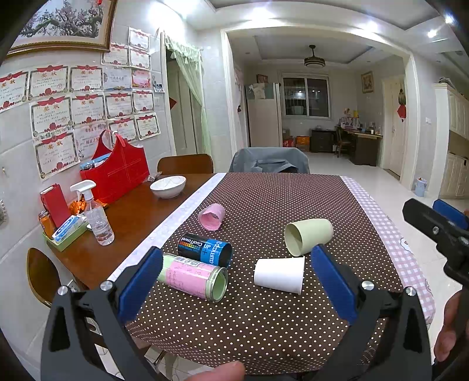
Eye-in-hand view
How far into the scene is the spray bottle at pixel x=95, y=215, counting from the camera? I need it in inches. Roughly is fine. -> Depth: 16 inches.
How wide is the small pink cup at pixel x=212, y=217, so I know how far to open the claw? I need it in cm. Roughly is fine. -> It measures about 7 centimeters.
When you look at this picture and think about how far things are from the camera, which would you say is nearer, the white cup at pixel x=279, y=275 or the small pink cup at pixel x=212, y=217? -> Pretty sure it's the white cup.
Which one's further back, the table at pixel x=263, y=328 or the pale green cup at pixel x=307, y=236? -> The pale green cup is more distant.
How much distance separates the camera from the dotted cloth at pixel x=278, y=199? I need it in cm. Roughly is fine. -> 63 centimeters or so.
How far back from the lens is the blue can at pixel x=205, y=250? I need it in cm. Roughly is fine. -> Depth: 33 centimeters.
